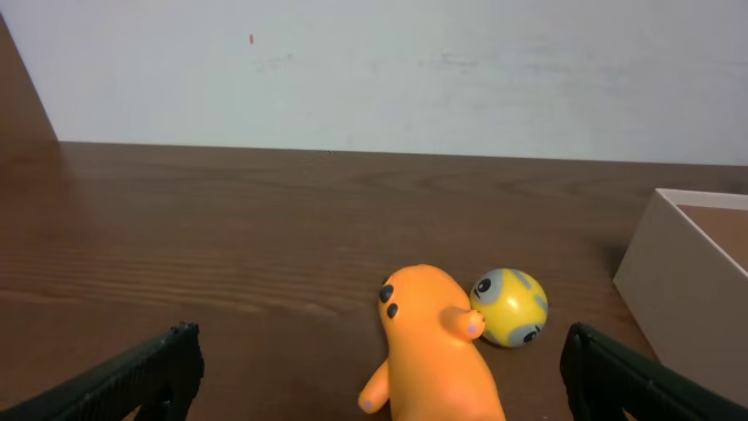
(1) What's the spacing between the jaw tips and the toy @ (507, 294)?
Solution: roughly 21.2 cm
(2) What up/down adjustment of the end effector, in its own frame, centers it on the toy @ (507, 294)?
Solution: down by 10.6 cm
